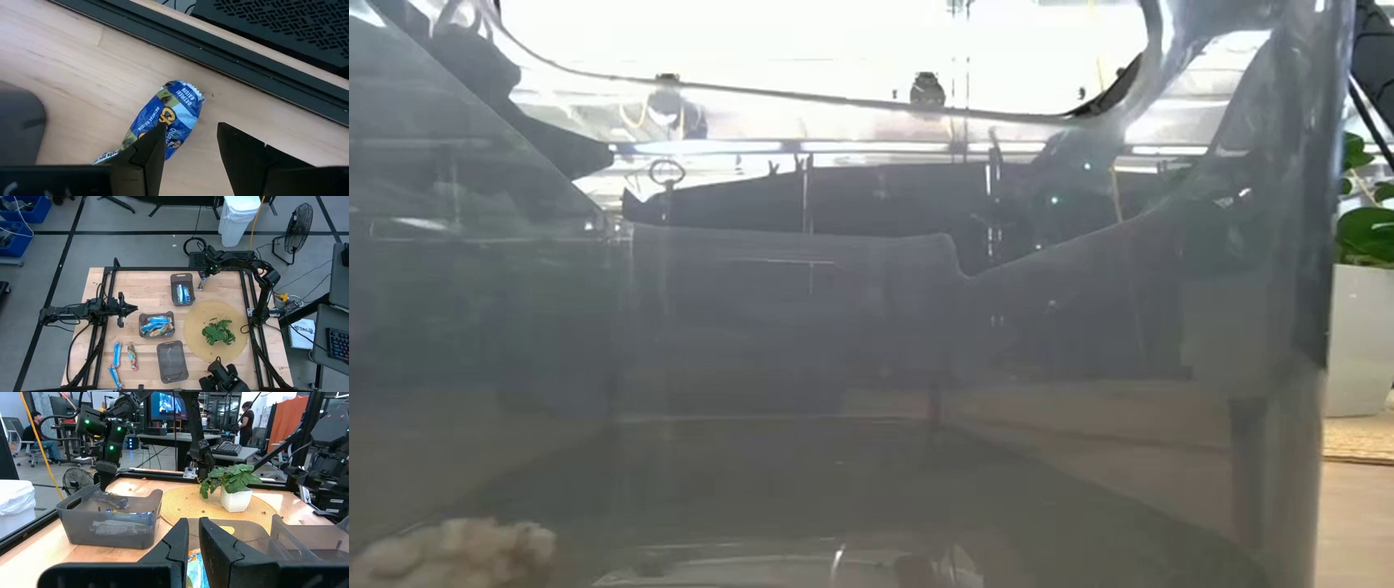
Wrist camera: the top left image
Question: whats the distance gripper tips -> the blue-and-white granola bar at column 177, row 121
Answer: About 0.011 m

